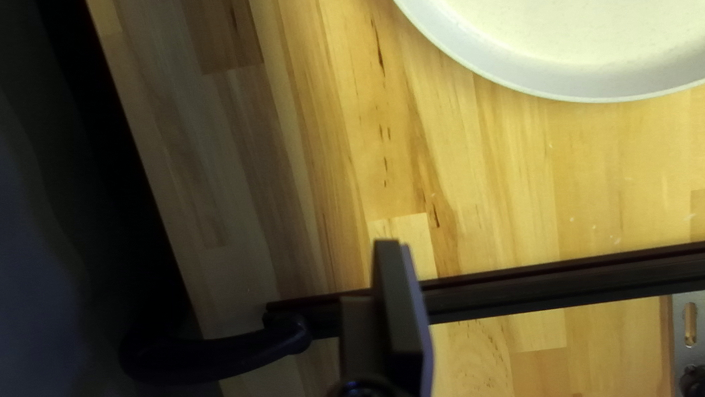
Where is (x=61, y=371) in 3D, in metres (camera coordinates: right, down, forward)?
(-0.190, 0.112, 0.445)

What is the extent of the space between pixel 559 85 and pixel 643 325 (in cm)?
16.1

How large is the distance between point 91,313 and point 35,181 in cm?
10.0

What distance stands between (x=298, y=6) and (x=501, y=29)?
0.102 metres

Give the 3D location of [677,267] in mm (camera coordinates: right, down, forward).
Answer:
(179, 39, 401)

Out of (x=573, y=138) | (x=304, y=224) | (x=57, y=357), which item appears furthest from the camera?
(x=57, y=357)

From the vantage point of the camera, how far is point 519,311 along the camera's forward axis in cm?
41.3

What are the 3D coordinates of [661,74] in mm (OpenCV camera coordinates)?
(149, -59, 362)

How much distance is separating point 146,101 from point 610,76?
24.3 centimetres

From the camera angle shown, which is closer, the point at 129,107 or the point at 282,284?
the point at 129,107

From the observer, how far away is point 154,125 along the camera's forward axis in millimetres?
400

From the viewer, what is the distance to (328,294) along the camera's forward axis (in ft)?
1.427

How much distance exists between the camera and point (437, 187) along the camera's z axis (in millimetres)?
404

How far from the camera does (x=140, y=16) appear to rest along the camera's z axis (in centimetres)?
37.9

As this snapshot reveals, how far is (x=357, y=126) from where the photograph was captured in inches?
15.49

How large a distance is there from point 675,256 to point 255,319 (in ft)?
0.817

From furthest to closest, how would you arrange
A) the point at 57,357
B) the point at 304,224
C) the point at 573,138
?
the point at 57,357
the point at 304,224
the point at 573,138

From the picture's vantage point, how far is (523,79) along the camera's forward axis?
36.4 cm

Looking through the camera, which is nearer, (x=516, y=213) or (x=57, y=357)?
(x=516, y=213)

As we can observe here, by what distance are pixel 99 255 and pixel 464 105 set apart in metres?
0.289

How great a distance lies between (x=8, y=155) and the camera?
439 mm

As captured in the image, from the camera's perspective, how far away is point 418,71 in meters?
0.380

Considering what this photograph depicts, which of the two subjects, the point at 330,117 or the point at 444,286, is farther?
the point at 444,286
